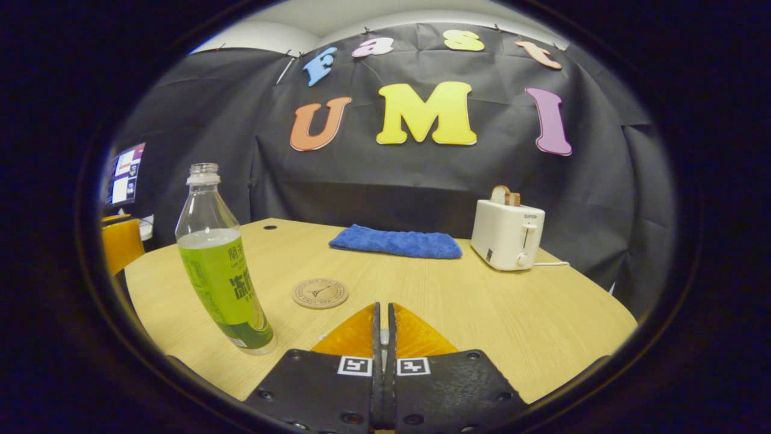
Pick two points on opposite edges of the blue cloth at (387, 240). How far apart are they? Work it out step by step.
Real size ≈ 35.2 cm
Endpoints: (337, 236), (460, 248)
Size in the image = √((460 − 337)² + (248 − 236)²) = 124 px
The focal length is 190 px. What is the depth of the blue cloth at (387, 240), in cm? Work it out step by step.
Depth = focal length × real size ÷ size in the image = 190 × 35.2 ÷ 124 = 53.9 cm
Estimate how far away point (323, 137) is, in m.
0.733
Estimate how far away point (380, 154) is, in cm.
66.6
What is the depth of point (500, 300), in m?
0.260
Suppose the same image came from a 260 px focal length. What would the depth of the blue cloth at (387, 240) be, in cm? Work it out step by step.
Depth = focal length × real size ÷ size in the image = 260 × 35.2 ÷ 124 = 73.8 cm
